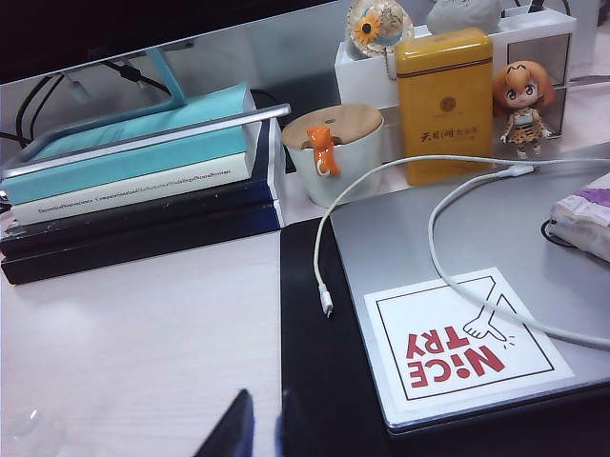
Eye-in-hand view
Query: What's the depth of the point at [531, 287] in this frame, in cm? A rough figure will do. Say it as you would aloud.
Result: twenty-eight centimetres
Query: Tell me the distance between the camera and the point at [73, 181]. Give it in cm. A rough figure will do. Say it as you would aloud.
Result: forty-five centimetres
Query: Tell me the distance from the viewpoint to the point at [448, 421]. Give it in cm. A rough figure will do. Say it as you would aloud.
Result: twenty-two centimetres
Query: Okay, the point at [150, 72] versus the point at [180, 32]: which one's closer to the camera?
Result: the point at [180, 32]
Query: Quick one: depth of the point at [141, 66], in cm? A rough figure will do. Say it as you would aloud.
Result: fifty-seven centimetres
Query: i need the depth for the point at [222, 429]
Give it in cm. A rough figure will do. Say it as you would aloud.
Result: eight centimetres
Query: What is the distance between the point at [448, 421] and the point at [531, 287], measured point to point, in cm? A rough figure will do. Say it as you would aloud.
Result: eleven centimetres
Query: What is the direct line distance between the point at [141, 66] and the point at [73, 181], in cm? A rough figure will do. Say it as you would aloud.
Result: twenty-one centimetres
